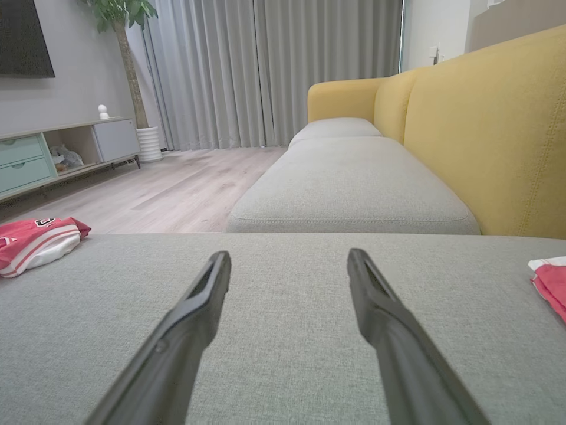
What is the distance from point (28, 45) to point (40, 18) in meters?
0.370

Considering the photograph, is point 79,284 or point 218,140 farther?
point 218,140

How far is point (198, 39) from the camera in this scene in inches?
138.77

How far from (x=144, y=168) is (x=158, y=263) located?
2925mm

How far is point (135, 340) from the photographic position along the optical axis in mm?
250

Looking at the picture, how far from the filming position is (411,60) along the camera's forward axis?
2.684m

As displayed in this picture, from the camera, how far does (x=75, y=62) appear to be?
105.55 inches

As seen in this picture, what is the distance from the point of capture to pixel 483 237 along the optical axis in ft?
1.386

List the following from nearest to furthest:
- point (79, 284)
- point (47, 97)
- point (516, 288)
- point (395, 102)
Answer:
1. point (516, 288)
2. point (79, 284)
3. point (395, 102)
4. point (47, 97)

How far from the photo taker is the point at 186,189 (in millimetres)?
2151

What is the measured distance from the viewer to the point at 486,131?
24.85 inches

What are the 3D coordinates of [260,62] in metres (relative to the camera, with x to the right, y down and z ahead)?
(-0.256, -1.724, 3.496)

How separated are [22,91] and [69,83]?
1.570 feet

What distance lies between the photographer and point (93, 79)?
9.424 ft

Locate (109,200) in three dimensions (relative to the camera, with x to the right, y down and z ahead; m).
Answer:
(-1.207, -0.079, 2.027)

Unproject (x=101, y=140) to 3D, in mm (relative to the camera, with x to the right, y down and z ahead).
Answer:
(-1556, -618, 2534)

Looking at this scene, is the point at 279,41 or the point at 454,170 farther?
the point at 279,41

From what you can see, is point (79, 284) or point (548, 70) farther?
point (548, 70)

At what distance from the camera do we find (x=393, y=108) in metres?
1.701

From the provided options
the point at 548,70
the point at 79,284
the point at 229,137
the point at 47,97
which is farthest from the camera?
the point at 229,137

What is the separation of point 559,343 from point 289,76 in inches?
144.96

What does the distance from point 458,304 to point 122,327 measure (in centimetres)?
31.9

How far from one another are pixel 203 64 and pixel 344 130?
2.529 metres
